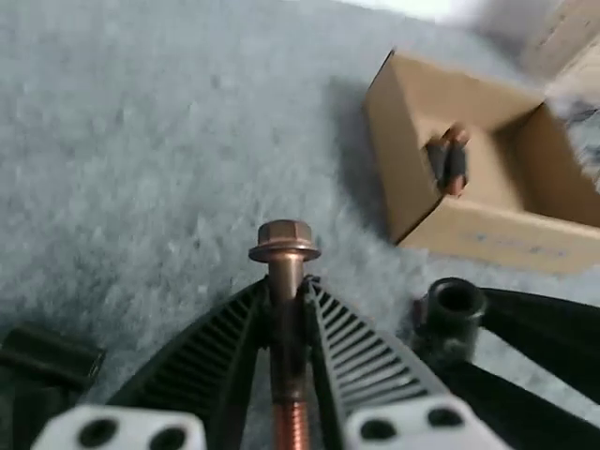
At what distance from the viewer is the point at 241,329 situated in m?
0.102

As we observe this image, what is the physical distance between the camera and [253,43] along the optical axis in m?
0.347

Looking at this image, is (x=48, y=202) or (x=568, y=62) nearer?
(x=48, y=202)

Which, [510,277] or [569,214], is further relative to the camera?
[569,214]

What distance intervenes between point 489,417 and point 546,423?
0.047 feet

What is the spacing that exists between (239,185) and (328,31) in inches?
8.92

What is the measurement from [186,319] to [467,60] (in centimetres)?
43.1

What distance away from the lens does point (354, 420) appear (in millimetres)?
70

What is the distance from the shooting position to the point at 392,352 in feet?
0.281

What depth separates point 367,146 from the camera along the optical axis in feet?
1.045

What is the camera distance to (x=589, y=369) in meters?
0.128

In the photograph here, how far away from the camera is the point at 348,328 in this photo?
94 millimetres

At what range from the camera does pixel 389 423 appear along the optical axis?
2.72 inches

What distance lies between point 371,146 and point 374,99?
0.040 metres

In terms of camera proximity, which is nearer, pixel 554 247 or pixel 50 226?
pixel 50 226

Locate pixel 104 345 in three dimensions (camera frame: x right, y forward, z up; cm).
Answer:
(-8.3, 17.9, -5.0)

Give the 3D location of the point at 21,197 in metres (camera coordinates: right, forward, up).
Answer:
(-0.134, 0.203, 0.014)

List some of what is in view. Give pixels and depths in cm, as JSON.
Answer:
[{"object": "bolt", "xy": [284, 258], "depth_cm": 11.5}]
